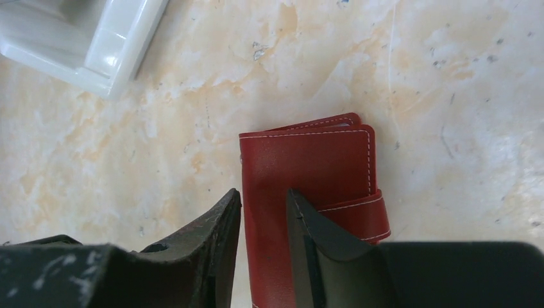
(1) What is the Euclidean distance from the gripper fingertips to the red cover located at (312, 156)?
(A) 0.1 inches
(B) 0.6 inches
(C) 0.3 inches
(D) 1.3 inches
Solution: (D)
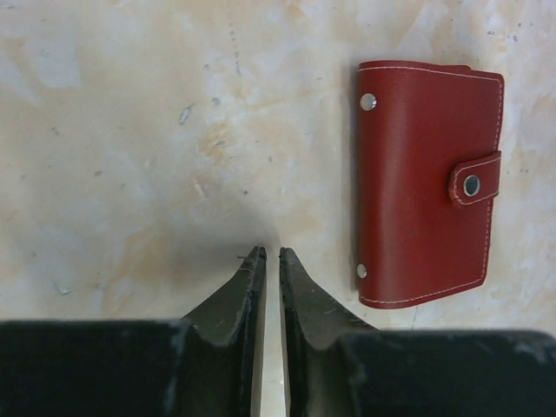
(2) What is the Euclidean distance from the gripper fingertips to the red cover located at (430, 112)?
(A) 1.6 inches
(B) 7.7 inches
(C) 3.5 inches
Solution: (C)
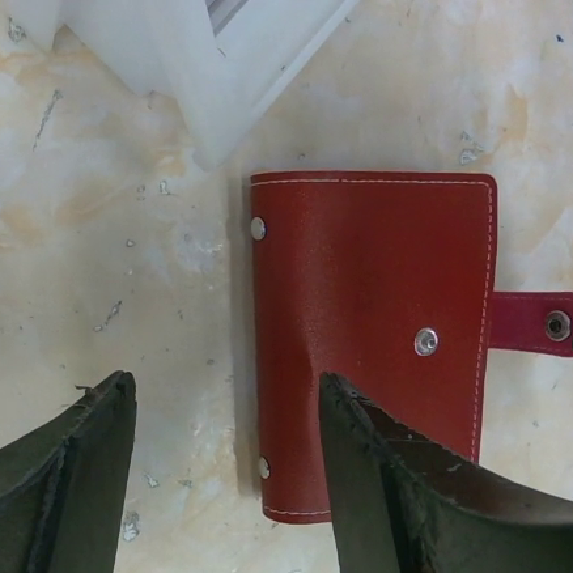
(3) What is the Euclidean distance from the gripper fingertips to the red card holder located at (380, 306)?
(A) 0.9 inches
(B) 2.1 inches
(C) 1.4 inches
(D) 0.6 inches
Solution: (B)
